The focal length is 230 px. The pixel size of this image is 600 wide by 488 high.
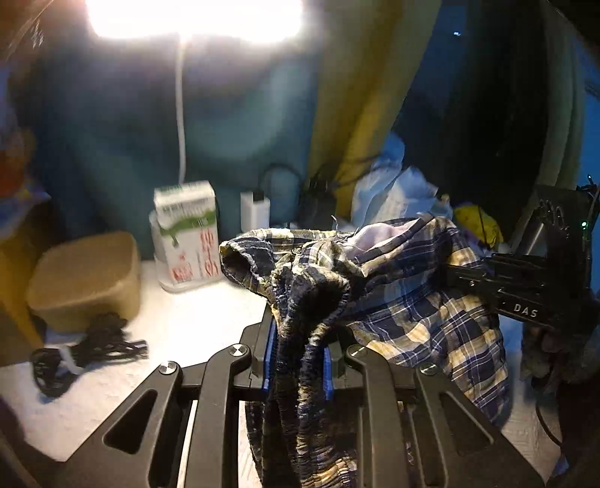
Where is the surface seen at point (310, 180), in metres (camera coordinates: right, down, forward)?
(0.018, -0.094, 0.308)

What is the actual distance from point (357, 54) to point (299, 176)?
18.8 cm

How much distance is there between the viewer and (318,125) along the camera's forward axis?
0.27 meters

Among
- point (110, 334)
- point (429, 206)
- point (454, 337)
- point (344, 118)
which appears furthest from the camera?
point (429, 206)

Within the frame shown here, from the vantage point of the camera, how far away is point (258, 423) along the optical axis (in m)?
0.09

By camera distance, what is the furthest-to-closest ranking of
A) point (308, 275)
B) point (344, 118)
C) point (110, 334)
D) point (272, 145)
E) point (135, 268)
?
point (344, 118) > point (272, 145) > point (135, 268) > point (110, 334) > point (308, 275)

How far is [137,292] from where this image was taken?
20.9 centimetres

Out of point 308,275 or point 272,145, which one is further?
point 272,145

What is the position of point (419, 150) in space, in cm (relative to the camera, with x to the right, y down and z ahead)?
(27.2, -21.7, 42.9)

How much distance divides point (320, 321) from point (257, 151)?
0.21 m

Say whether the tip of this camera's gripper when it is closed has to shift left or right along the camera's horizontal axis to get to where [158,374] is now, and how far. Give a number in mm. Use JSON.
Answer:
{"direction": "left", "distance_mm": 49}

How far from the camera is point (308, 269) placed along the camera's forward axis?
0.334 feet

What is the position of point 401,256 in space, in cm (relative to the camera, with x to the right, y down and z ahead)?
(6.8, 0.5, 14.1)

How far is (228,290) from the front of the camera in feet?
0.88

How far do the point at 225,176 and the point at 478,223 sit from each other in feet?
1.73

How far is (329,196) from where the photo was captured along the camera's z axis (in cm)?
30.9

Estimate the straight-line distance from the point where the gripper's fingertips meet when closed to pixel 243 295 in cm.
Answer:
15.0

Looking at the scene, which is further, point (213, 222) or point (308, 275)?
point (213, 222)

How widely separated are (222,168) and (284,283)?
0.669 ft

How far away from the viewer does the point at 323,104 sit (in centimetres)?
25.4

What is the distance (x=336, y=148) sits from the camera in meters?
0.30

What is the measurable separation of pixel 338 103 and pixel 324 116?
0.091ft

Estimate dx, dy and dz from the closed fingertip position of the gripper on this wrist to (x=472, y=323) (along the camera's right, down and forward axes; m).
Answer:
(0.138, 0.025, 0.006)

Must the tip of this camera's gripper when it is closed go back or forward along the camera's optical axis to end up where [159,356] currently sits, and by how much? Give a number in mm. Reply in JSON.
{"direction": "forward", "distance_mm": 48}

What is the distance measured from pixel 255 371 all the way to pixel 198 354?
0.16m

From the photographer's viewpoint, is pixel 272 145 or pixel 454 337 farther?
pixel 272 145

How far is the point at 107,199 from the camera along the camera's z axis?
8.14 inches
